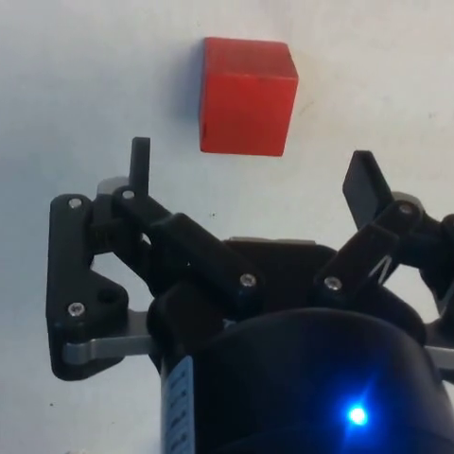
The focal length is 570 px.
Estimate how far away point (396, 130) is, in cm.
38.5
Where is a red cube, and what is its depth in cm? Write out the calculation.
Pixel: (251, 78)
Opposite edges: (245, 153), (252, 41)
Apparent size = √((252 - 245)² + (153 - 41)²) = 112 px
Real size ≈ 6.6 cm
Distance = focal length × real size / apparent size = 570 × 6.6 / 112 = 33.6 cm
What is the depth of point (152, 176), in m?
0.41
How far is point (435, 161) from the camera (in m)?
0.40
